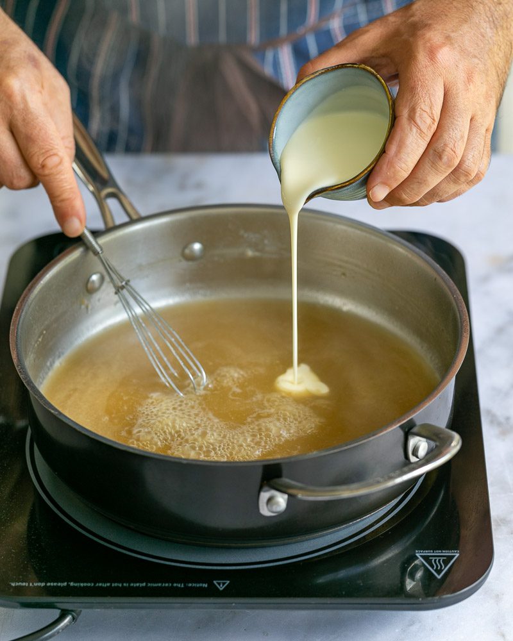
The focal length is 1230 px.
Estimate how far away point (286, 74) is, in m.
0.967
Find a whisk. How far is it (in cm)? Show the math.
Location: (152, 330)
Edges: (83, 231), (195, 390)
Size in pixels = sqrt((195 - 83)^2 + (390 - 231)^2) = 194 px
True size: about 12.6 cm
Depth = focal length * true size / size in pixels = 1230 * 12.6 / 194 = 79.9 cm
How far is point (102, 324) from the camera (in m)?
0.847
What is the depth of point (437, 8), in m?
0.765
